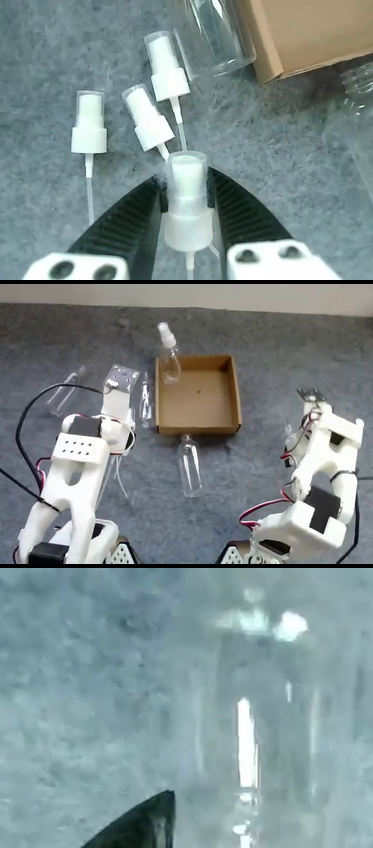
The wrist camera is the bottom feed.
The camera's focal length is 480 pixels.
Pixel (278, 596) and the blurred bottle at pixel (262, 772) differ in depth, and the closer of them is pixel (278, 596).
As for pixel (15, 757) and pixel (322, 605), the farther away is pixel (15, 757).
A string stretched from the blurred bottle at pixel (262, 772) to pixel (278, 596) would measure 5.3 cm.
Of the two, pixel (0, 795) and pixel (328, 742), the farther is pixel (0, 795).
